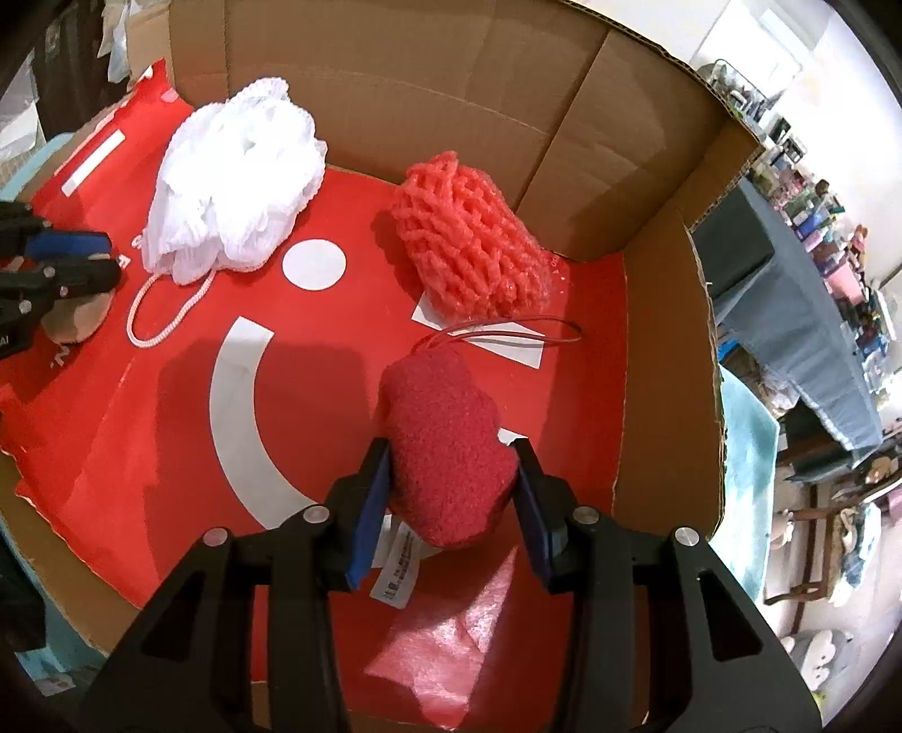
Q: In a 1x2 grid whose cells are indexed by increasing x, which cell contains the box @ 599,136, column 1 or column 0?
A: column 1
Q: Tapping the box @ 599,136 on its left edge sends it which way, toward the centre or away from the centre of the image?
A: away from the centre
